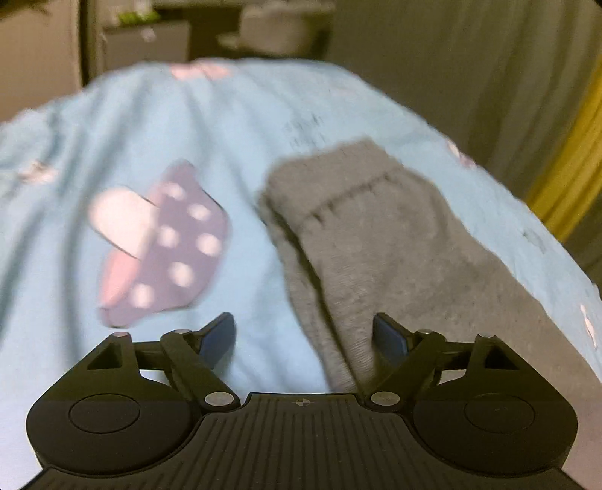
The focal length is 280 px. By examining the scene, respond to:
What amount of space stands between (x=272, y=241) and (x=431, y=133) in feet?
1.390

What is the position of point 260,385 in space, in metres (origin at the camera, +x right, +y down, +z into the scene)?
(-0.027, 0.076, 0.148)

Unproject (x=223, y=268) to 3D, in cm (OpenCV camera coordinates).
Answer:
(-5.6, 1.0, 18.2)

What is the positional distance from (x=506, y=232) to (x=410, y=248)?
243 millimetres

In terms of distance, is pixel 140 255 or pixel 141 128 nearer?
pixel 140 255

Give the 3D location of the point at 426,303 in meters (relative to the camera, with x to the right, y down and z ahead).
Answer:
(0.090, 0.039, 0.200)

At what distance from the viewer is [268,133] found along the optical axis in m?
0.299

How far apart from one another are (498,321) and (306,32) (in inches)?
53.64

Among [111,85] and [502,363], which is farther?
[111,85]

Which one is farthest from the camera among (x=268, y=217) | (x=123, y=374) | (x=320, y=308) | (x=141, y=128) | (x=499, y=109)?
(x=499, y=109)

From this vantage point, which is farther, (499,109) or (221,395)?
(499,109)

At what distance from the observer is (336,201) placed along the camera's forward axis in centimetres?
18.6

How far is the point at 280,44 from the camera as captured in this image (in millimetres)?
1017

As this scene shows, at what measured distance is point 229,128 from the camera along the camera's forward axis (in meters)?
0.289

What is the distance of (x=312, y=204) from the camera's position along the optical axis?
178 millimetres

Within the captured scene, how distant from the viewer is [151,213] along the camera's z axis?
19.5cm

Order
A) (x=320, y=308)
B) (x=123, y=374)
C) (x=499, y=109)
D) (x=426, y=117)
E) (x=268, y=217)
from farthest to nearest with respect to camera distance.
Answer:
(x=426, y=117) > (x=499, y=109) > (x=268, y=217) > (x=320, y=308) > (x=123, y=374)

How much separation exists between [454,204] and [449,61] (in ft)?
3.274

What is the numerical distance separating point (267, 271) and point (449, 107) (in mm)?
1203

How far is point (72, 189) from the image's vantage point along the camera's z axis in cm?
18.1

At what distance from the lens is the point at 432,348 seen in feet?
0.279

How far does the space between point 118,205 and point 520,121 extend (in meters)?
1.256

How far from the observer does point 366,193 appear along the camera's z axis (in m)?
0.201
